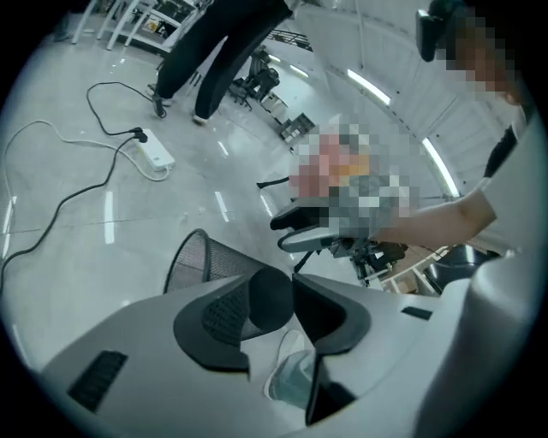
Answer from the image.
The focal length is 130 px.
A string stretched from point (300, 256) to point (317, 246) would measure 71.1 centimetres.
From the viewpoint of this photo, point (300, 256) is 83.9 centimetres away.
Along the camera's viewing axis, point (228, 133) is 101.1 centimetres out.
